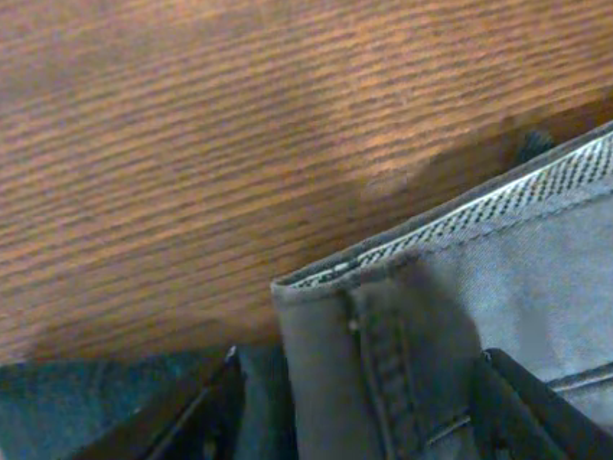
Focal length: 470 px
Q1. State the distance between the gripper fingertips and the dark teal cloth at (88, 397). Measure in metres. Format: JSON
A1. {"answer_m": 0.057}

